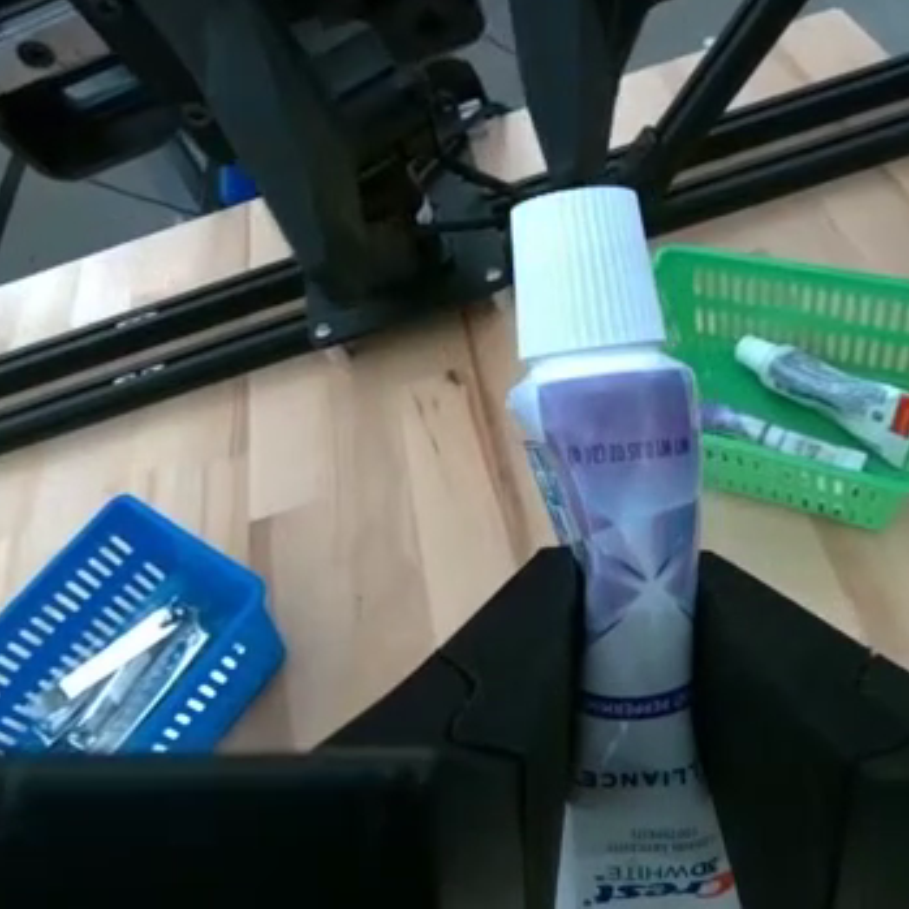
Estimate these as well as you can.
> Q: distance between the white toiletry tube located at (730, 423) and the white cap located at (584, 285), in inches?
Around 12.2 in
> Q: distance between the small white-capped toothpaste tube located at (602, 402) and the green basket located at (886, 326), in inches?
Around 13.9 in
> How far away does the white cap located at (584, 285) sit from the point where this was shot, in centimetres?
Around 9.0 cm
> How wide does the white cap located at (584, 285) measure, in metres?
Around 0.015 m
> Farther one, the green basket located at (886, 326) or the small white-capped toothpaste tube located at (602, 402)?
The green basket
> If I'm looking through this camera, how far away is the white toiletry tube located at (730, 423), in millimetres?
Around 391 mm
